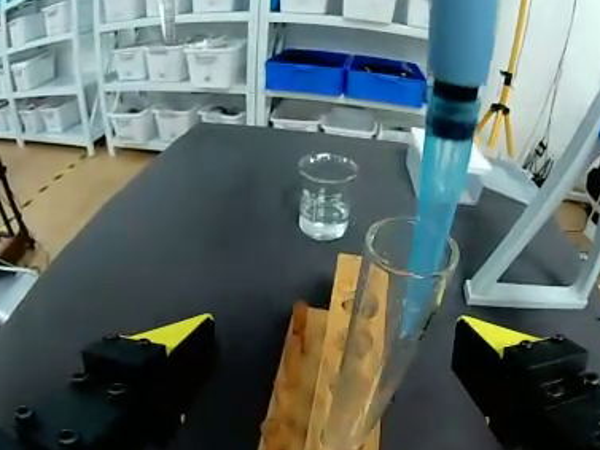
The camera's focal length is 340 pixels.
The distance from the camera to the spot at pixel (532, 51) is 1.66m.
The actual distance between the spot at pixel (293, 77) and the spot at pixel (301, 2) is close to 0.41m.
Measured from the camera, the spot at pixel (293, 77) is 1.60m away.
Of the spot at pixel (263, 275) and the spot at pixel (325, 32), the lower depth value goes to the spot at pixel (263, 275).
The distance between the lens and the spot at pixel (128, 123) is 1.97m.
In the depth comparison of the spot at pixel (424, 65) and the spot at pixel (301, 2), the closer one is the spot at pixel (301, 2).
